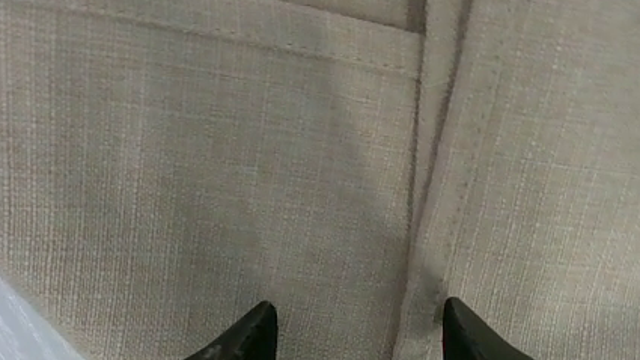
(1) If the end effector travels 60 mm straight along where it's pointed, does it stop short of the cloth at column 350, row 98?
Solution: No.
